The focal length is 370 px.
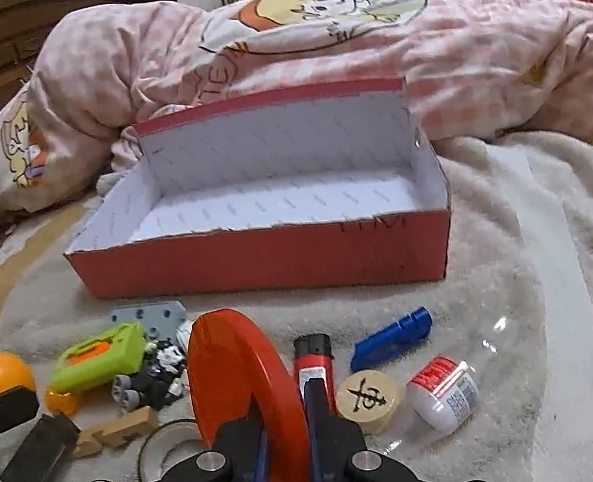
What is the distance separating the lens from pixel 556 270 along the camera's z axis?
20.0 cm

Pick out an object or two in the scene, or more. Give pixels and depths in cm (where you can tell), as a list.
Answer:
- red box (267,259): 22.7 cm
- red disc (246,402)

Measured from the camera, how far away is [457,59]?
31.9 cm

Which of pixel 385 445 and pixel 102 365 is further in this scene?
pixel 102 365

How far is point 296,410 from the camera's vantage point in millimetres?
88

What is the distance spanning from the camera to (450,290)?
19.9 centimetres

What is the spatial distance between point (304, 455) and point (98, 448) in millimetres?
146

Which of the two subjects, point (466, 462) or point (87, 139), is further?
point (87, 139)

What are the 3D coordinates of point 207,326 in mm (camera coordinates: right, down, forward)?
(-29, 27, 114)

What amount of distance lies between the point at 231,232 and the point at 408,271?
10.9cm

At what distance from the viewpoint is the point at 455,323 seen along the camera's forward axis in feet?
0.59

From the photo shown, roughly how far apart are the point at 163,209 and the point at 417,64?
0.30m

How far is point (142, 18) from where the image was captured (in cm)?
45.0

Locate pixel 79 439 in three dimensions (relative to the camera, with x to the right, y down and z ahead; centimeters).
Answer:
(-12.5, 10.8, 15.9)

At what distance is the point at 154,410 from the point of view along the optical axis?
0.573 ft

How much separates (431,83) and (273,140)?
0.557ft

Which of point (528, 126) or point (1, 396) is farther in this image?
point (528, 126)

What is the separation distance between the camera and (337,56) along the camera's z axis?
0.38 meters
